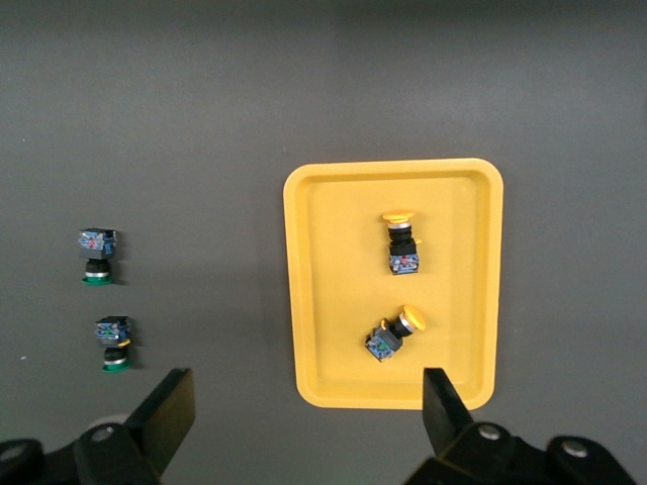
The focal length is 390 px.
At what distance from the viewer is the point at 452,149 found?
1.585ft

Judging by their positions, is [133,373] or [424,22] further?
[133,373]

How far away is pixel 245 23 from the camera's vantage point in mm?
481

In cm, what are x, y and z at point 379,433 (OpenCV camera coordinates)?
(7.9, 28.2, 57.7)

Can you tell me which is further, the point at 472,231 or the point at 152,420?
the point at 472,231

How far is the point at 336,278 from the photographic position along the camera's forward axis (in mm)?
532

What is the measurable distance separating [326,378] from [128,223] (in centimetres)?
35.8

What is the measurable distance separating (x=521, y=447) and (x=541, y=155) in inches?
17.92

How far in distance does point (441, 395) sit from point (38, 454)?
11.3 centimetres

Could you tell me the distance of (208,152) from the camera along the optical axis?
51.9 centimetres

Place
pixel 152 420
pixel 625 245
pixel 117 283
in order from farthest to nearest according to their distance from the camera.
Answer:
pixel 117 283
pixel 625 245
pixel 152 420

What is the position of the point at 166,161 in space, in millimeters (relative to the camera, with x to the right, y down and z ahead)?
(-217, -113, 529)

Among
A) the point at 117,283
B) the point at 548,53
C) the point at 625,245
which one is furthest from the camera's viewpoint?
the point at 117,283

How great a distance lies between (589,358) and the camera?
1.698 feet

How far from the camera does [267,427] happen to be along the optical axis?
1.958 ft

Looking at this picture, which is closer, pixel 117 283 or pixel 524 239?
pixel 524 239

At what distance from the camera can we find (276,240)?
0.534 meters

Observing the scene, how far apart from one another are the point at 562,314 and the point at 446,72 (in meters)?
0.345

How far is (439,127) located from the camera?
48.0 centimetres

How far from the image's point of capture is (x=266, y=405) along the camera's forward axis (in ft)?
1.932

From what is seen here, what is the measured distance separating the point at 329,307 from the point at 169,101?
348 millimetres

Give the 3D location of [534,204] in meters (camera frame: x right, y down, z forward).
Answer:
(0.260, -0.049, 0.486)

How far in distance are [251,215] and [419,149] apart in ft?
0.773
